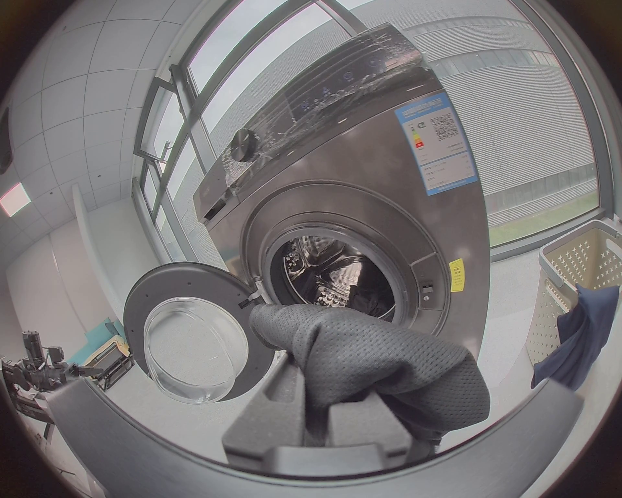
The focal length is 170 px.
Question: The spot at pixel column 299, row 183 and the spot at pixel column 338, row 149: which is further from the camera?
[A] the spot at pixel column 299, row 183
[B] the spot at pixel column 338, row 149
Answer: [A] the spot at pixel column 299, row 183

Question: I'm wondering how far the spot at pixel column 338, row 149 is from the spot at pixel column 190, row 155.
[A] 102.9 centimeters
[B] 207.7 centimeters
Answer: [B] 207.7 centimeters

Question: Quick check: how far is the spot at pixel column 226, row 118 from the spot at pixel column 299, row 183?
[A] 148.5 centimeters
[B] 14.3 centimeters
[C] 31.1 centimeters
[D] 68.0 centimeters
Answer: [A] 148.5 centimeters

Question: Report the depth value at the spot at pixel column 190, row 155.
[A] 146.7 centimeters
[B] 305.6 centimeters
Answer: [A] 146.7 centimeters

